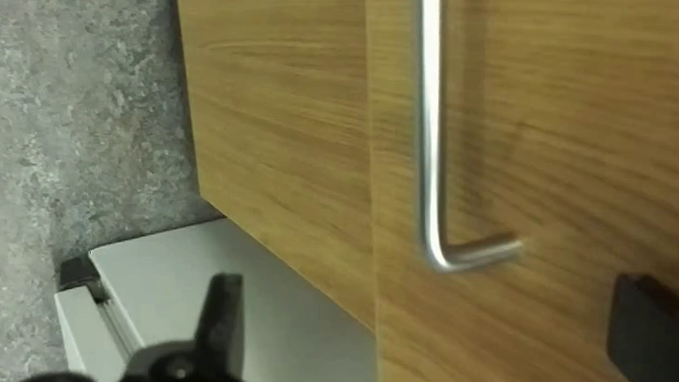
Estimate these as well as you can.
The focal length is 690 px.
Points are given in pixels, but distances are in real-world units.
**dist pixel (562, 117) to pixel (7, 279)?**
approx. 82.9 cm

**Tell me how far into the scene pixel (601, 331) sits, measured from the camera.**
approx. 17.7 cm

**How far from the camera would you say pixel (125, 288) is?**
approx. 75.7 cm

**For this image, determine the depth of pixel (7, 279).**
approx. 84.4 cm

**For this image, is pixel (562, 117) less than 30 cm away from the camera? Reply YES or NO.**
YES

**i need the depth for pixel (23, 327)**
approx. 86.6 cm

